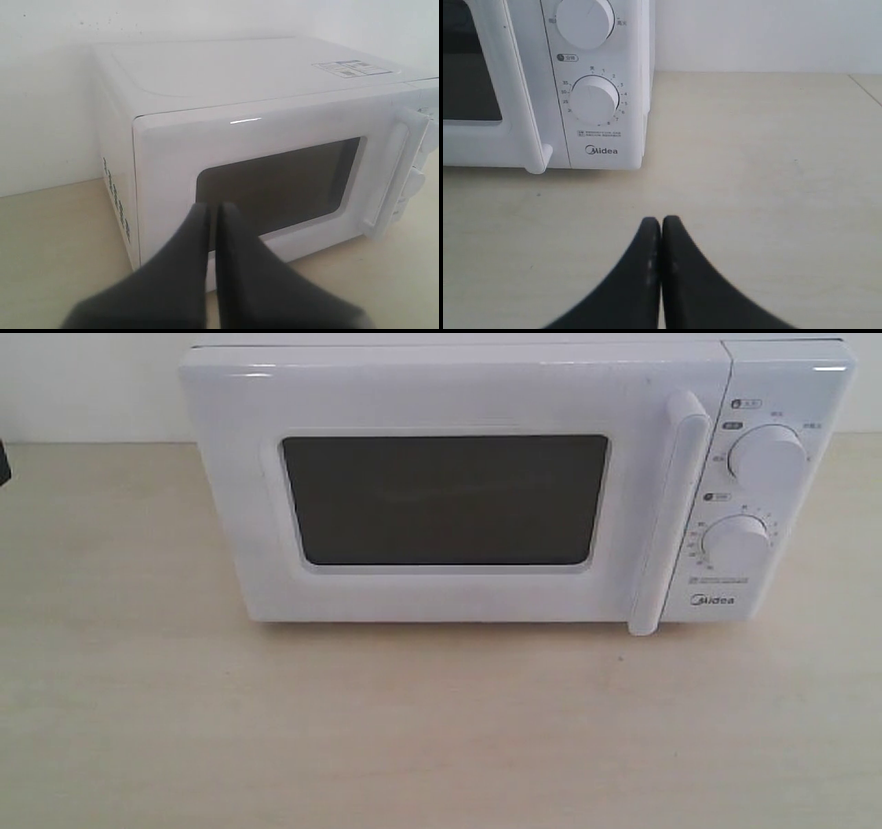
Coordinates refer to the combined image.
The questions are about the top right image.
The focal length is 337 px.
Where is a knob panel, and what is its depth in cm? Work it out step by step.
Location: (597, 96)
Edge pixels: (571, 93), (616, 108)
Apparent size = √((616 − 571)² + (108 − 93)²) = 47 px
Physical size ≈ 4.4 cm
Depth = focal length × physical size ÷ apparent size = 337 × 4.4 ÷ 47 = 31.5 cm
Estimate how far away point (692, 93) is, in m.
0.582
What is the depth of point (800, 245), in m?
0.316
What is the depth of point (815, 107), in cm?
54.1
